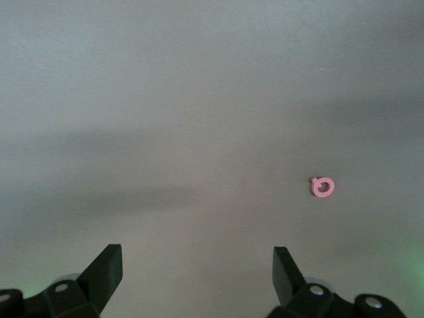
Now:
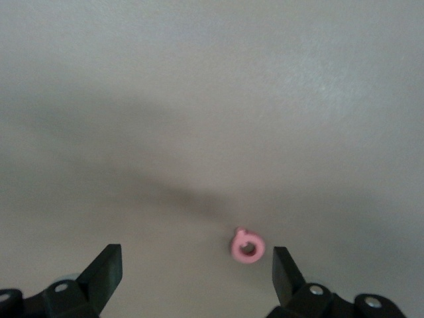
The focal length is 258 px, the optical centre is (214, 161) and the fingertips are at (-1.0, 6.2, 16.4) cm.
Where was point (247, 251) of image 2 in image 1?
[323, 189]
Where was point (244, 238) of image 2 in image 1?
[318, 182]
